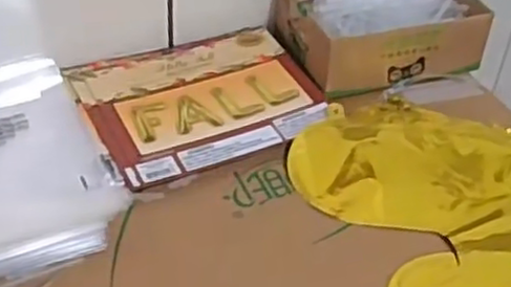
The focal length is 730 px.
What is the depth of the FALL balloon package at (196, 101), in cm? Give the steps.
Endpoints: (94, 136), (306, 74)
True size ≈ 20.3 cm
Apparent size = √((306 − 94)² + (136 − 74)²) = 221 px
Distance from the camera = focal length × true size ÷ apparent size = 730 × 20.3 ÷ 221 = 67.1 cm
